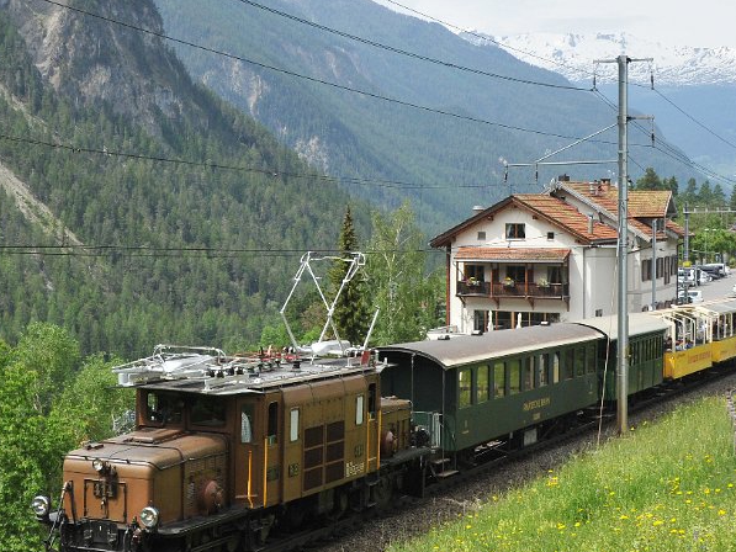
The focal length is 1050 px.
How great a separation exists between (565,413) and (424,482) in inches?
325

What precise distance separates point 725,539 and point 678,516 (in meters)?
2.07

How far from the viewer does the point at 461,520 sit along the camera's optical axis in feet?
63.8

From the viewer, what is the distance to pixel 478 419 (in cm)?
2430

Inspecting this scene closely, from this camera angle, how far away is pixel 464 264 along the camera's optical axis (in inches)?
2375

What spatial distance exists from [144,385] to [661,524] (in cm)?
822

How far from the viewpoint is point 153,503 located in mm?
15090

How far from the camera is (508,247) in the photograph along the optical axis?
6022cm

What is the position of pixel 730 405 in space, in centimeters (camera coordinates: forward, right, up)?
(2538, 889, -319)

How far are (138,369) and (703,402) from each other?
2111 centimetres

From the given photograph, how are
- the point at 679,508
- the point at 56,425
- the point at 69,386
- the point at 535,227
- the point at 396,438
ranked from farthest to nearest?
the point at 69,386 > the point at 535,227 > the point at 56,425 > the point at 396,438 > the point at 679,508

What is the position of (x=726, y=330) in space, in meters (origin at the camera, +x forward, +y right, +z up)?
(44.54, 15.41, -2.35)

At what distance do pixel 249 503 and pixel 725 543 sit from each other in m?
7.57

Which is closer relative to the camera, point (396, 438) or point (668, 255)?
point (396, 438)

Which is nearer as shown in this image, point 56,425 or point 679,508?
point 679,508

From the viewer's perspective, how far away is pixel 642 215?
66296mm

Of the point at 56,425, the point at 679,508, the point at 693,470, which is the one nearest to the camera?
the point at 679,508

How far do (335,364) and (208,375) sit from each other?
131 inches

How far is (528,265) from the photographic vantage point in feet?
193

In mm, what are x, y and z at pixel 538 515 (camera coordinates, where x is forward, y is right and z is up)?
(17093, 2801, -3949)

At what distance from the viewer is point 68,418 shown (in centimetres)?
5626

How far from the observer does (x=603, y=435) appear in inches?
1187

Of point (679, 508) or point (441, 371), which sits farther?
point (441, 371)
